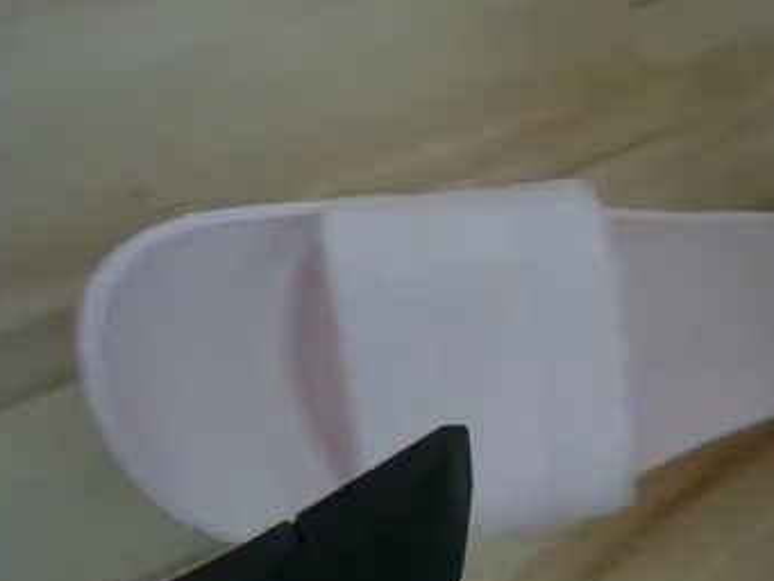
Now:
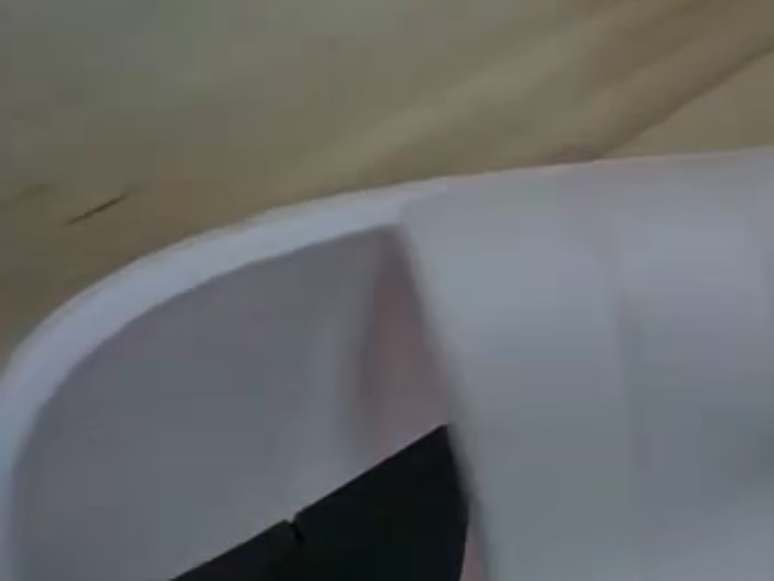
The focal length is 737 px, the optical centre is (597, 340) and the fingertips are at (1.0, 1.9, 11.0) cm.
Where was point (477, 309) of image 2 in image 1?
[358, 280]
